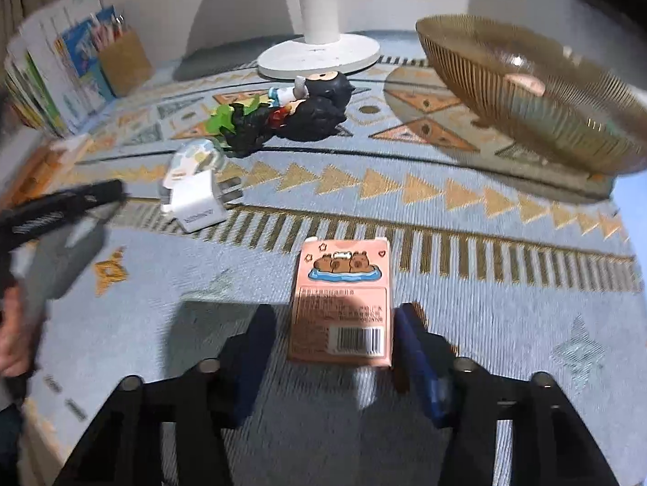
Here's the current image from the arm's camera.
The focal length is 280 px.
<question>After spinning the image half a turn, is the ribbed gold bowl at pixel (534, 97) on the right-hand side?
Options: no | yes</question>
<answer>no</answer>
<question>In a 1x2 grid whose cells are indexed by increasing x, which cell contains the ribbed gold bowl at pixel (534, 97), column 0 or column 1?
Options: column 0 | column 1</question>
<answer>column 1</answer>
